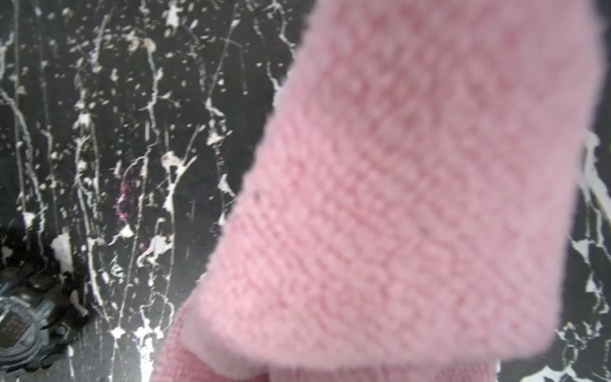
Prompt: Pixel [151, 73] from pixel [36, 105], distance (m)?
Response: 0.064 metres

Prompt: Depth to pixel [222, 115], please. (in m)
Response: 0.148 metres

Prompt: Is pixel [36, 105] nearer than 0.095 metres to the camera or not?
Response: No

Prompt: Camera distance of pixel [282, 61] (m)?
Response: 0.147 metres

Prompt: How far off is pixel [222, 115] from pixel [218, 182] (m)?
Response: 0.033 metres

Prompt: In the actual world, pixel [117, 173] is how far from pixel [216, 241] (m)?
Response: 0.062 metres

